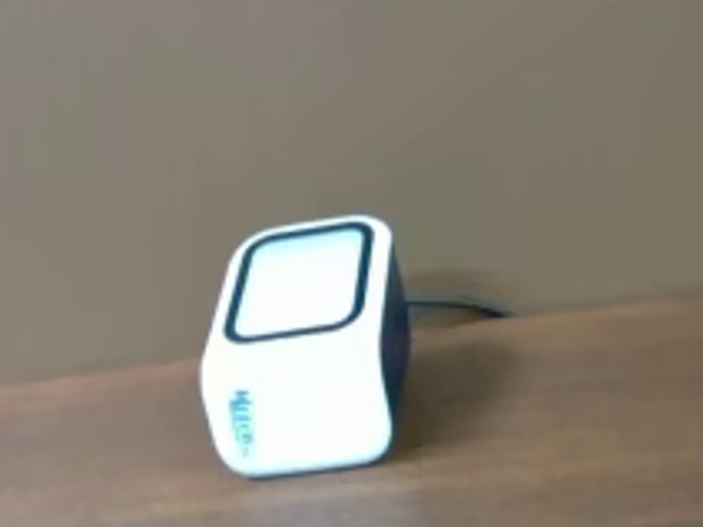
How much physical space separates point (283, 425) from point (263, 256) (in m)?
0.102

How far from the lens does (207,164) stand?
65.1 cm

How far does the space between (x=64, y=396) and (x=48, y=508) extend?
0.139m

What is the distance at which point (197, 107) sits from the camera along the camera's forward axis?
0.639 m

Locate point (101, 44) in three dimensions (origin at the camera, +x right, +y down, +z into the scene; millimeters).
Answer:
(-135, -121, 637)

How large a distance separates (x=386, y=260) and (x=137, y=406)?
0.653 ft

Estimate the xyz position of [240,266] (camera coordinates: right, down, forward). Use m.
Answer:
(-0.055, 0.003, 0.580)

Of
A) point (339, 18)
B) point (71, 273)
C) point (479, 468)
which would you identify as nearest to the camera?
point (479, 468)

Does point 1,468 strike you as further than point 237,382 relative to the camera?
Yes

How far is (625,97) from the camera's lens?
577 millimetres

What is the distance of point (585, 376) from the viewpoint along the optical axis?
546 mm

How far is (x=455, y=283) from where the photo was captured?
0.645 metres

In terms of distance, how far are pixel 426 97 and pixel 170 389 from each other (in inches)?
9.16

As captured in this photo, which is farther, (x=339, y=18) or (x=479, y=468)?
(x=339, y=18)

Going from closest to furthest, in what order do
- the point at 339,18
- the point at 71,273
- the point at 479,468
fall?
1. the point at 479,468
2. the point at 339,18
3. the point at 71,273

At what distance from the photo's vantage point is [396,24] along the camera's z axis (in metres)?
0.592

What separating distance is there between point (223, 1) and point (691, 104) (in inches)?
10.21

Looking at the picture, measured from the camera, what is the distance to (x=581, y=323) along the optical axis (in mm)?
606

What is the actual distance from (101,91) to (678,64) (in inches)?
12.79

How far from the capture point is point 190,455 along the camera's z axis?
0.579 metres

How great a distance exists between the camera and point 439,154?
61.5 cm

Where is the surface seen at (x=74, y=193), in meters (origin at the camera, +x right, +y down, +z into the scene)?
(-0.161, -0.040, 0.679)

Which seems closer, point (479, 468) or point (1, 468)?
point (479, 468)
